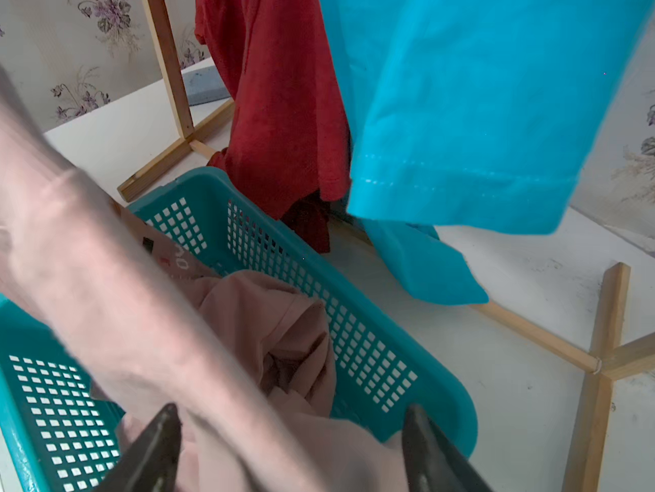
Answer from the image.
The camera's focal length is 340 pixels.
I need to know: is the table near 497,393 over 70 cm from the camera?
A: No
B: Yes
A
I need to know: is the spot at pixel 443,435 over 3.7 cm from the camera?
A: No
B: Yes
B
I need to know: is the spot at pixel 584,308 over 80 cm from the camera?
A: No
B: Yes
A
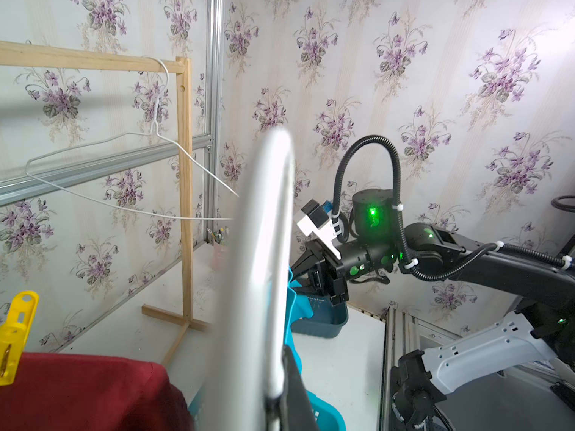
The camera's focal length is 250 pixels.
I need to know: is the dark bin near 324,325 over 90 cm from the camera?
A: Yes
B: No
B
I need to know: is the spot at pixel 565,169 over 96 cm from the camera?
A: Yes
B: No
B
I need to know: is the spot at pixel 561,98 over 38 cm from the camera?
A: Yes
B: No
A
